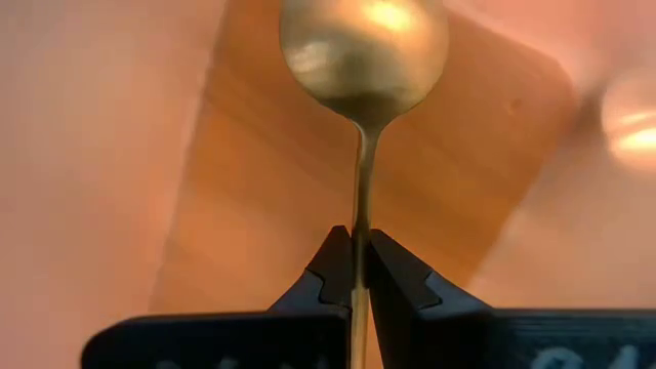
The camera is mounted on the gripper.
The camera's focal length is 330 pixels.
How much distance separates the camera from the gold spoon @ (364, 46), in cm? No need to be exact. 8
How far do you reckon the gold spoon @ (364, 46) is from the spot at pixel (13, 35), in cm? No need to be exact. 12
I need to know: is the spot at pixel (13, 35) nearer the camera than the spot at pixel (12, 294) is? yes
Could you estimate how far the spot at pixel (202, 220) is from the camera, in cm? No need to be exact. 12
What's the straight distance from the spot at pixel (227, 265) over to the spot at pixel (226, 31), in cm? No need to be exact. 8
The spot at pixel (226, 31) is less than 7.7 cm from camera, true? no
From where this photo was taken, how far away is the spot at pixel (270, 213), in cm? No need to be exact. 12
